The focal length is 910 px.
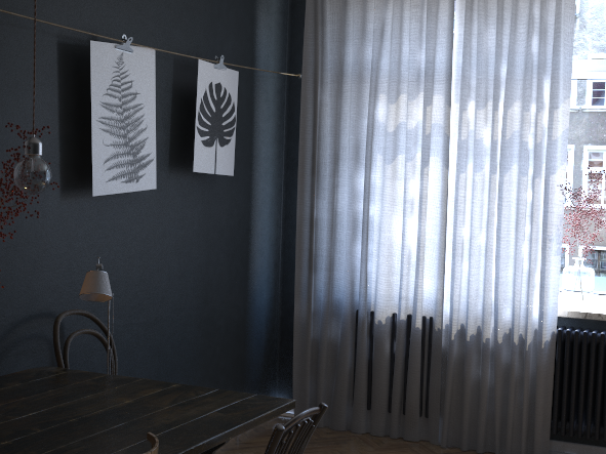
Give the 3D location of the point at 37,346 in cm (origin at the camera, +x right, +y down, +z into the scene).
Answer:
(-110, 50, 387)

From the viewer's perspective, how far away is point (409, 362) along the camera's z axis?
5241 mm

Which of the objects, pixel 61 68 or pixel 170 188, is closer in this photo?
pixel 61 68

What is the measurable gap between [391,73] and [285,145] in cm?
89

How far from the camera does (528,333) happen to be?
490cm

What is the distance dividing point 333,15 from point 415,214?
50.1 inches

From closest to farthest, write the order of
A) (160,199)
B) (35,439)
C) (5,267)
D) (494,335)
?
(35,439) < (5,267) < (160,199) < (494,335)

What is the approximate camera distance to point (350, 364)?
545cm

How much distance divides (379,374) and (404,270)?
641 millimetres

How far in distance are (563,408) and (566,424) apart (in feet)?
0.36

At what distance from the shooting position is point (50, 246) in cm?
391

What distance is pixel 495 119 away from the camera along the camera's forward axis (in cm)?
496

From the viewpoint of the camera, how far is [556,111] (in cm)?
482

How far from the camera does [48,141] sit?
387 centimetres

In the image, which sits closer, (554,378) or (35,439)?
(35,439)

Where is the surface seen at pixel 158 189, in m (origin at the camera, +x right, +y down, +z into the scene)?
(-0.71, -0.19, 4.59)

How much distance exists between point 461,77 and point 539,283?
122cm

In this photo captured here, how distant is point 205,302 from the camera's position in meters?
5.04

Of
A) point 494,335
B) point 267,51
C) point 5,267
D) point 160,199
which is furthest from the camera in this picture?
point 267,51

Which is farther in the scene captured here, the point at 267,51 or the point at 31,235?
the point at 267,51

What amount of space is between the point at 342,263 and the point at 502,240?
1011 millimetres

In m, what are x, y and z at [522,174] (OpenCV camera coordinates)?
(1.20, -0.29, 4.90)

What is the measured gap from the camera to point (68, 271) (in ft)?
13.2
